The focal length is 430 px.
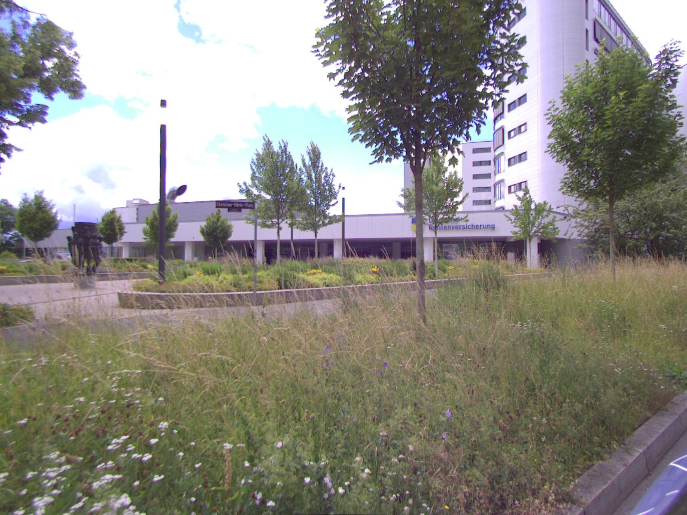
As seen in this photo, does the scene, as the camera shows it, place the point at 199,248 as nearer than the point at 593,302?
No

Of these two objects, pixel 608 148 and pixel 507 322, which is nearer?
pixel 507 322

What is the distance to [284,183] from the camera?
64.0 feet

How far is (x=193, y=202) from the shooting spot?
62.2m

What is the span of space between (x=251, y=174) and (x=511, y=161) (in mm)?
41226

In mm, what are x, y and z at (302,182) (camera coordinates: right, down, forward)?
(-2196, -3900, 22930)

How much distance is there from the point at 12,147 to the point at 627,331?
14.7m

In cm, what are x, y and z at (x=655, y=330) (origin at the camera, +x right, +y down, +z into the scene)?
(394, 89, 542)

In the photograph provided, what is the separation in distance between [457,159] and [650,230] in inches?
641

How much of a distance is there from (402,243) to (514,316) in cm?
4957

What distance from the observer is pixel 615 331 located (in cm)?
646

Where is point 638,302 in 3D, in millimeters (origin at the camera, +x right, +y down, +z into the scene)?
(5008, 739, 7274)

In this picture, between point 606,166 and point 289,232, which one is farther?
point 289,232

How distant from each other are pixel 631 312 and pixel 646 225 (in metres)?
13.4

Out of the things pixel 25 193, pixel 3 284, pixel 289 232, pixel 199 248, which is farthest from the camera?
pixel 199 248

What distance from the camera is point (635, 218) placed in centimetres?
1767

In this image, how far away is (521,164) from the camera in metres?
50.1

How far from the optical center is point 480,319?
6641mm

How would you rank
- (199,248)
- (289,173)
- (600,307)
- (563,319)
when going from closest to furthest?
(563,319)
(600,307)
(289,173)
(199,248)

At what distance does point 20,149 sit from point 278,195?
10.7 meters

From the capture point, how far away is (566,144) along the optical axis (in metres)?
11.9

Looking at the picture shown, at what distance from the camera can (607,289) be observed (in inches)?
314

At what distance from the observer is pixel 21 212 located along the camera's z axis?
1195 inches
